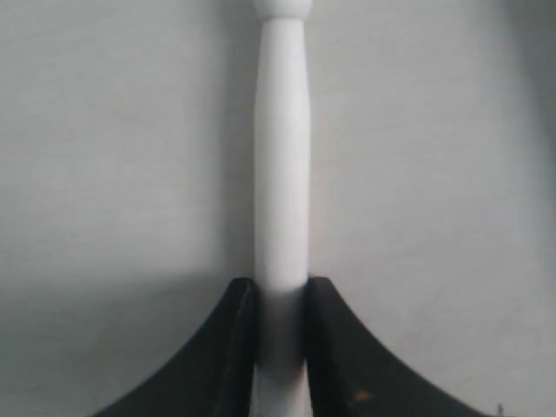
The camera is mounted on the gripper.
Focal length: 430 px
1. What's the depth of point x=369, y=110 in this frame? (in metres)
In this image, the depth of point x=369, y=110 is roughly 0.112 metres.
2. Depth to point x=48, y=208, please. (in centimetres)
The z-distance from the camera to point x=48, y=208 is 13.1 centimetres.
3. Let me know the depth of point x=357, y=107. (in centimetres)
From the viewpoint of this photo, point x=357, y=107 is 11.2 centimetres away.
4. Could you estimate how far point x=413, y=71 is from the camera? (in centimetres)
The distance between the lens and point x=413, y=71 is 10.9 centimetres.
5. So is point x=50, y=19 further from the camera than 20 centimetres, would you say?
nope
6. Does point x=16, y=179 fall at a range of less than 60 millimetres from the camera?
nope
